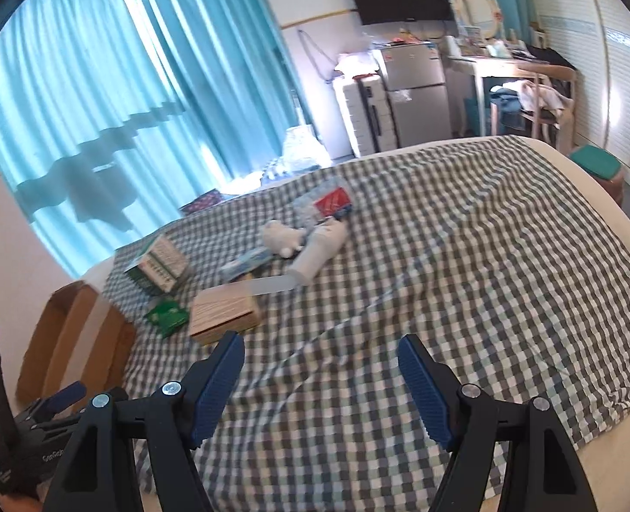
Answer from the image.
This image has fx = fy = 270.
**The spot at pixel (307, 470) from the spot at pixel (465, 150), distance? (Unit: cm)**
My estimate is 53.7cm.

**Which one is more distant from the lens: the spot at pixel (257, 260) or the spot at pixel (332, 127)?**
That's the spot at pixel (332, 127).

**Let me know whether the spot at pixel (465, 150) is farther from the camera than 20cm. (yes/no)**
Yes

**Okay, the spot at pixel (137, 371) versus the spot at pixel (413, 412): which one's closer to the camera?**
Closer: the spot at pixel (413, 412)

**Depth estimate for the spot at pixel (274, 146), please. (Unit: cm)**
Estimated at 204.1cm.

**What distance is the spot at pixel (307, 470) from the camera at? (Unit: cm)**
That's 18.6cm.

